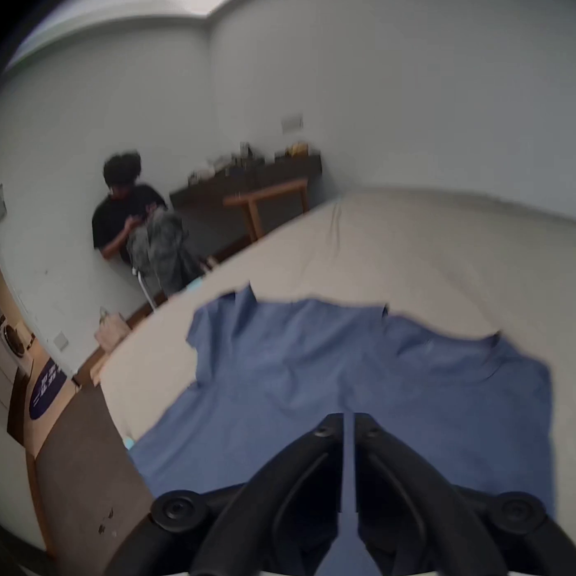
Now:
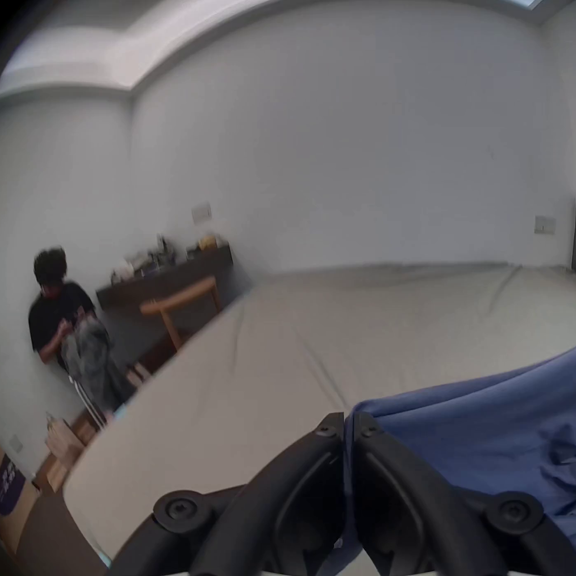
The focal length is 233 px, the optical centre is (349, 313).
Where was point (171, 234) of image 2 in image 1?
[256, 141]
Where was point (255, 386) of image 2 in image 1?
[367, 267]
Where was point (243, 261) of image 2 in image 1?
[333, 170]
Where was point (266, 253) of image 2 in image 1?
[360, 165]
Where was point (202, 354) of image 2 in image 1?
[299, 239]
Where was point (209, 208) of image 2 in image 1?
[300, 119]
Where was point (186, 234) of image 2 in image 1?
[273, 142]
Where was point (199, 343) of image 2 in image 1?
[293, 231]
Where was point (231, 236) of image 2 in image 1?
[323, 146]
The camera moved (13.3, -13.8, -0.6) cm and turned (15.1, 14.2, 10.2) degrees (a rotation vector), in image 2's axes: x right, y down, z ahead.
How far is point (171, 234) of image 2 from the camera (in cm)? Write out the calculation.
Same point in image 1: (256, 141)
Lens distortion: too large to triangulate
Depth ~ 137.7 cm
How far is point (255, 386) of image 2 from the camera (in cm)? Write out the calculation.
Same point in image 1: (367, 267)
Lens distortion: too large to triangulate
Depth ~ 51.8 cm
